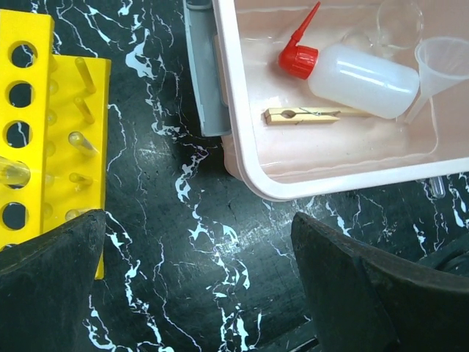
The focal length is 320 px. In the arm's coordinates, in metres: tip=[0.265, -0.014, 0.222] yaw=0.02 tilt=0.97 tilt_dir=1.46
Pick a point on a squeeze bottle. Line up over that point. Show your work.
Squeeze bottle: pixel (357, 80)
Where the gripper would land: (162, 208)
Offset right in the picture ~ 0.201 m
Offset up in the picture ~ 0.139 m
Picture right, in the arm's axes = (cos(yaw), sin(yaw)) = (cos(0.02), sin(0.02)) = (1.000, 0.020)
Picture up, in the arm's axes = (-sin(yaw), cos(yaw)) = (-0.020, 1.000)
Move = offset right * picture right + offset up * picture up = 0.201 * (1.000, 0.020) + 0.139 * (-0.020, 1.000) = (0.198, 0.143) m
New position = tip + move = (0.265, -0.014) + (0.198, 0.143) = (0.463, 0.129) m
Distance to move = sqrt(0.198**2 + 0.143**2) = 0.244 m
Lined up already (within 0.02 m)? 0.244 >= 0.02, so no
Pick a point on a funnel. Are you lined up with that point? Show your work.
Funnel: pixel (454, 61)
Where the gripper would land: (162, 208)
Offset right in the picture ~ 0.312 m
Offset up in the picture ~ 0.164 m
Picture right, in the arm's axes = (cos(yaw), sin(yaw)) = (cos(0.02), sin(0.02)) = (1.000, 0.020)
Picture up, in the arm's axes = (-sin(yaw), cos(yaw)) = (-0.020, 1.000)
Move = offset right * picture right + offset up * picture up = 0.312 * (1.000, 0.020) + 0.164 * (-0.020, 1.000) = (0.309, 0.170) m
New position = tip + move = (0.265, -0.014) + (0.309, 0.170) = (0.574, 0.156) m
Distance to move = sqrt(0.309**2 + 0.170**2) = 0.353 m
Lined up (within 0.02 m)? 0.353 >= 0.02, so no
